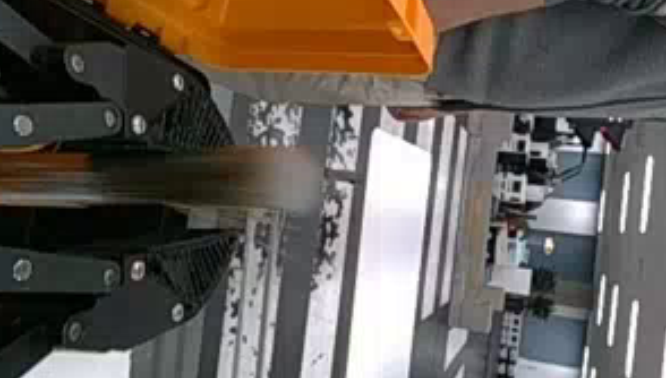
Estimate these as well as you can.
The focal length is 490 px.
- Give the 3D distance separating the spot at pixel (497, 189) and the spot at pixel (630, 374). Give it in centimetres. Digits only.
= 380.0
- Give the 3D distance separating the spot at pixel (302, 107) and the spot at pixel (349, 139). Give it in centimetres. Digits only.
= 58.9
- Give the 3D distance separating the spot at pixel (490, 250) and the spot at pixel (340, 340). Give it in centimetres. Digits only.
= 681.4
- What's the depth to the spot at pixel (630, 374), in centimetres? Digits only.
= 710.7
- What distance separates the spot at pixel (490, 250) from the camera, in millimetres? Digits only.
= 9192
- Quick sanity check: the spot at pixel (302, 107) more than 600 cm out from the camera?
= nope
